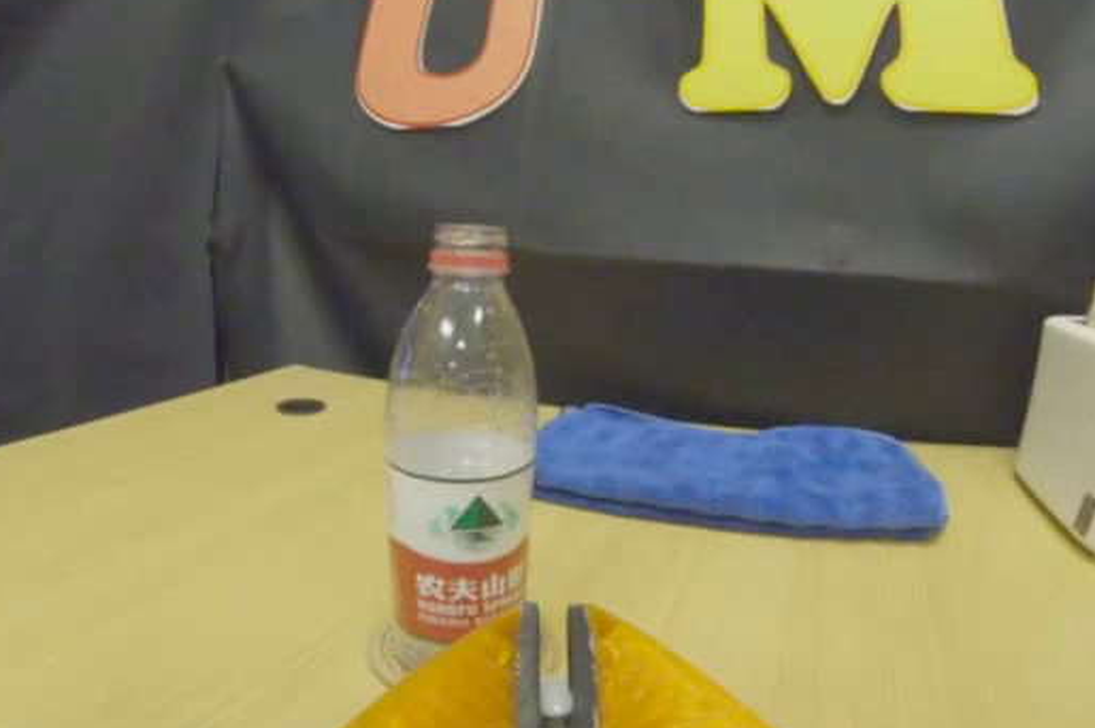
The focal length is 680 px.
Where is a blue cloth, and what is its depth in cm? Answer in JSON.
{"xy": [823, 482], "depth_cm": 47.7}
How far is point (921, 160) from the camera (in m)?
0.563
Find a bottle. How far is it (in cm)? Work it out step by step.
Location: (454, 403)
Opposite edges: (386, 450), (533, 458)
Size in pixels = √((533 - 386)² + (458 - 450)²) = 147 px
True size ≈ 5.7 cm
Distance = focal length × true size / size in pixels = 680 × 5.7 / 147 = 26.4 cm
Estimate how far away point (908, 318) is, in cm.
58.5
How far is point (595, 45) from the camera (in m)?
0.719
